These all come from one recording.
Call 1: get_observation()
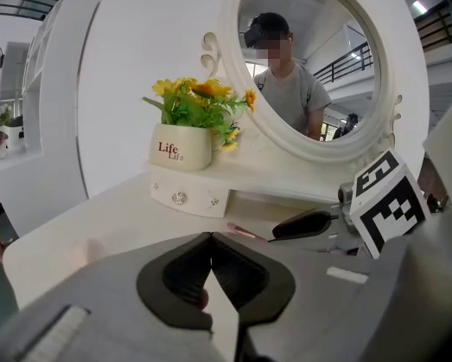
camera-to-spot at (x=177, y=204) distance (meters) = 0.249
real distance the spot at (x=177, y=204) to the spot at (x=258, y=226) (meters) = 0.170
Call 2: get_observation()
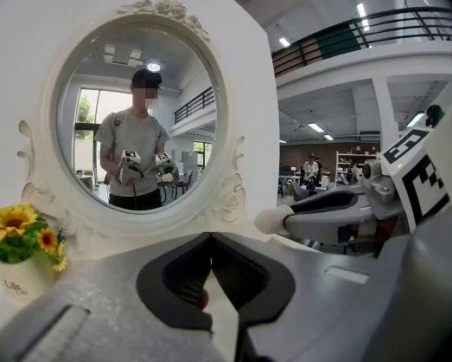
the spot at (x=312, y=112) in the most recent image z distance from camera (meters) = 3.256
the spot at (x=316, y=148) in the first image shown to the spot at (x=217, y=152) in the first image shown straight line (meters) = 0.240
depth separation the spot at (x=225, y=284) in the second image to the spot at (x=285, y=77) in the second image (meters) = 2.067
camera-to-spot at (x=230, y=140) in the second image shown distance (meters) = 0.403
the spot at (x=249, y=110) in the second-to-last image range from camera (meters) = 0.270
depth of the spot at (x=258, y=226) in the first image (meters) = 0.262
